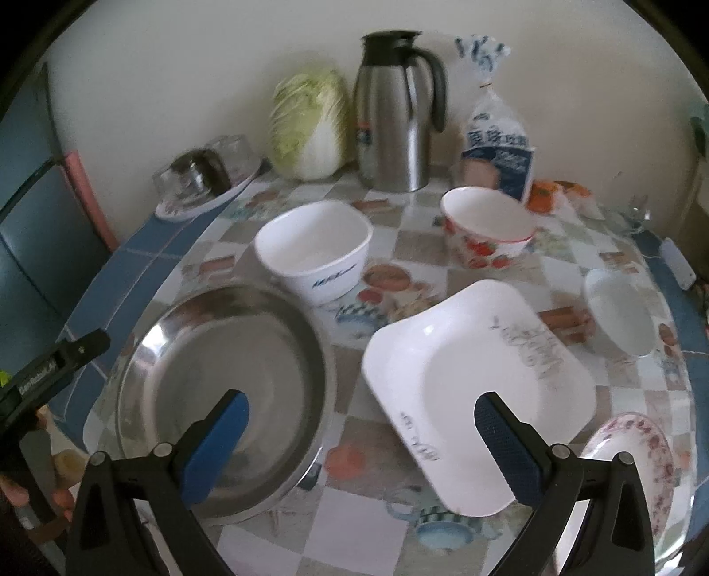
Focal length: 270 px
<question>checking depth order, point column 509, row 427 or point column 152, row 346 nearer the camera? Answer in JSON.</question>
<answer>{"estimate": "point column 509, row 427"}</answer>
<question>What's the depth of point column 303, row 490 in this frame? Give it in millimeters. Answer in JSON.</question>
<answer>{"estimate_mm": 171}</answer>
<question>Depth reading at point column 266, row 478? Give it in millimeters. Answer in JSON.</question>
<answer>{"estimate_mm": 175}</answer>
